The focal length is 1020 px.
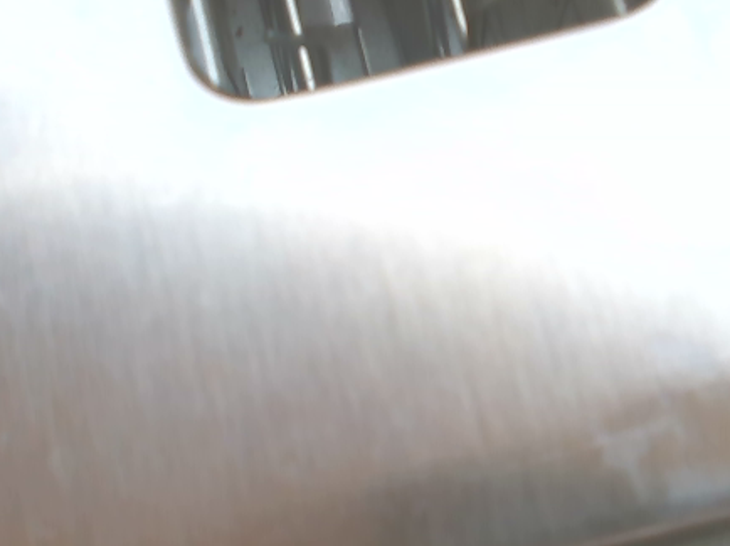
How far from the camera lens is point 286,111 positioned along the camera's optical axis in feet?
0.243

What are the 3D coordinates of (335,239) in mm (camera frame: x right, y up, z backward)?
(-2, 2, -72)

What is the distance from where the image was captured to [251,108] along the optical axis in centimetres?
7.4

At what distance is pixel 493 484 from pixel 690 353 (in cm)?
1.6

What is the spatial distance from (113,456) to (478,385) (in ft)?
0.082

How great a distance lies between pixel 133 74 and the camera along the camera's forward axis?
7.5 cm

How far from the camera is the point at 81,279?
0.072 metres

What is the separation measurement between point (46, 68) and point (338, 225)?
0.025 meters

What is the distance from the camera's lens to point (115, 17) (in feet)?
0.250

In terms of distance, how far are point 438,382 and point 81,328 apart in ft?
0.082

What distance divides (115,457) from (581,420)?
0.031m

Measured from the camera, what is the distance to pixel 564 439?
68 mm

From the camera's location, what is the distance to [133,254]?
0.072 meters

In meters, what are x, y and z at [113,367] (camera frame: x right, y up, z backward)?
(-0.017, -0.006, -0.071)

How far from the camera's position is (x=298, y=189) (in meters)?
0.073

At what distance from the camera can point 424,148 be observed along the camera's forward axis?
7.3cm

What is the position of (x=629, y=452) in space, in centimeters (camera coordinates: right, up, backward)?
(1.8, -1.2, -6.8)
